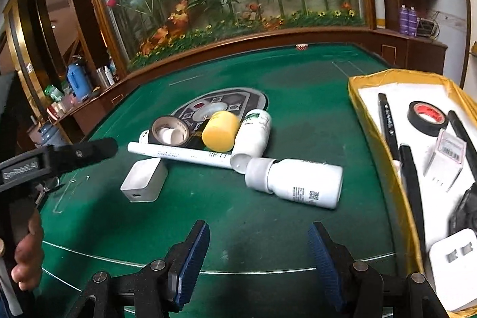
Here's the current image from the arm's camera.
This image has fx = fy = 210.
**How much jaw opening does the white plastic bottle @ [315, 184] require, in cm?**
I'd put it at 3.3 centimeters.

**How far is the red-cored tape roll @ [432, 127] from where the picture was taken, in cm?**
I'd say 17.8 centimeters.

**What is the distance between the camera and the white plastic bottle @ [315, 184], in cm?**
Its depth is about 14.6 centimeters.

